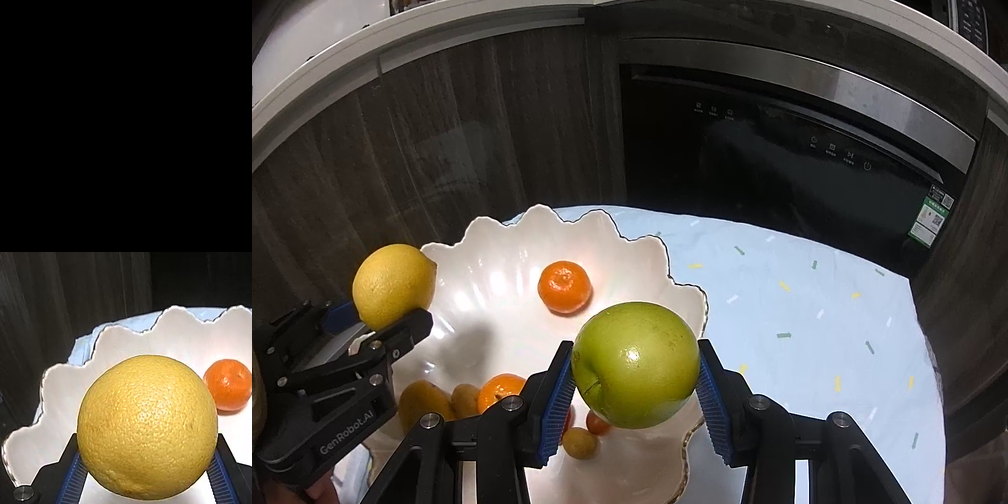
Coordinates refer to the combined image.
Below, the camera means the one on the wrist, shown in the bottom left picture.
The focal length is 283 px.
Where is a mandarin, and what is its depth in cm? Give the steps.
Position in the image: (229, 385)
Endpoints: (219, 359), (242, 409)
Span in the image = √((242 − 219)² + (409 − 359)²) = 55 px
True span ≈ 4.6 cm
Depth = focal length × true span ÷ span in the image = 283 × 4.6 ÷ 55 = 23.7 cm
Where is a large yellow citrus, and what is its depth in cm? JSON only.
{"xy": [146, 426], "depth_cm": 8.8}
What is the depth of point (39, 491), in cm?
7.8
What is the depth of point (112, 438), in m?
0.089
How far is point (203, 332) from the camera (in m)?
0.250
